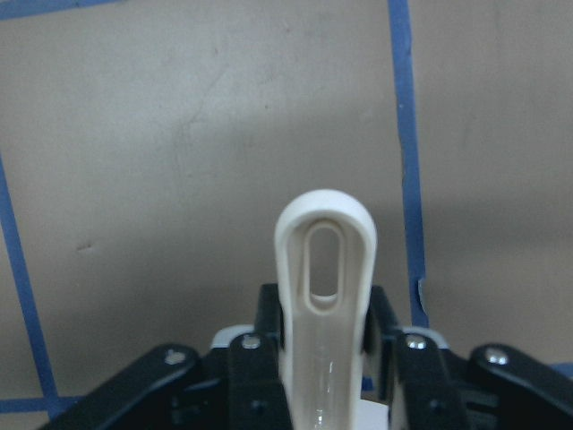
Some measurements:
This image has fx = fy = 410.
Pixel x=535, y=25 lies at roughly 8.4 inches from the camera.
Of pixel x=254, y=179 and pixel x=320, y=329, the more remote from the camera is pixel x=254, y=179.
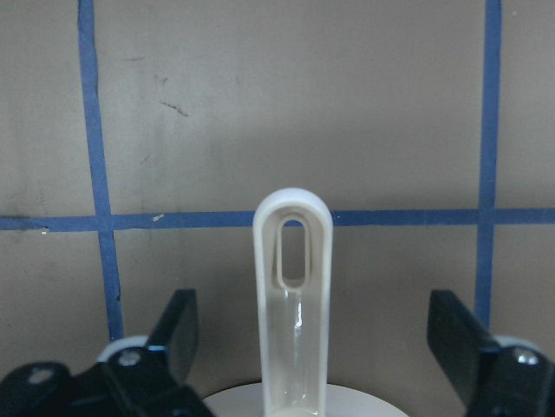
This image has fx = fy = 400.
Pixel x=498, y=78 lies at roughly 9.0 inches from the camera.
